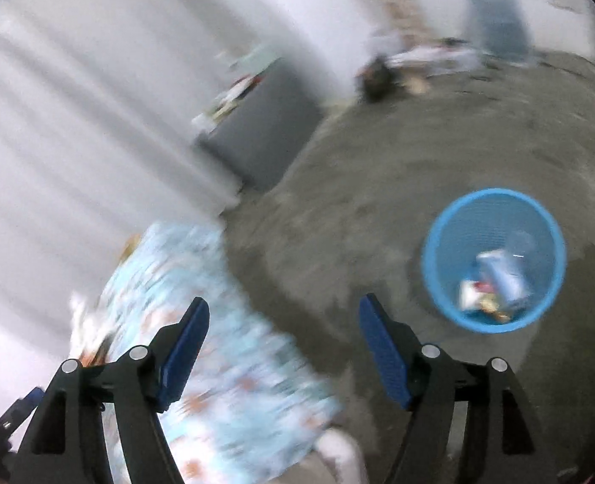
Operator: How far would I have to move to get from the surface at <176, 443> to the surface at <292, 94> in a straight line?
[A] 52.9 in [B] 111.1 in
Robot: A
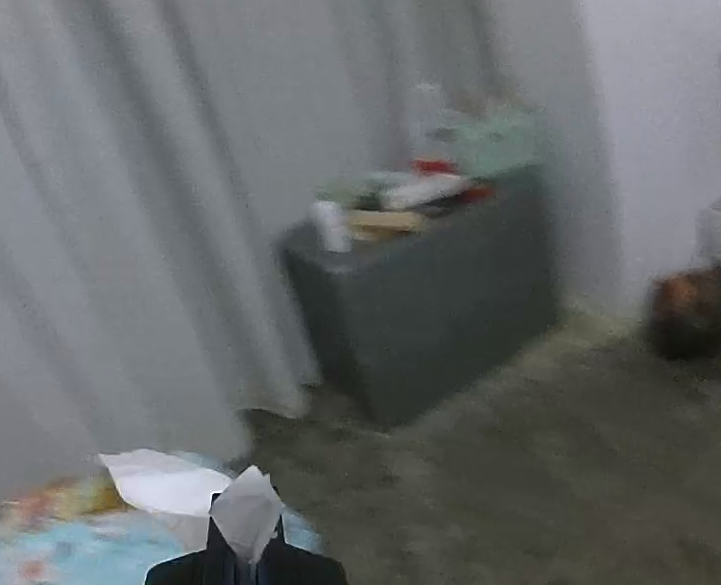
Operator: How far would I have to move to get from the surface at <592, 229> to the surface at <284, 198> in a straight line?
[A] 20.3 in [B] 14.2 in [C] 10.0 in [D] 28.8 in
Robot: D
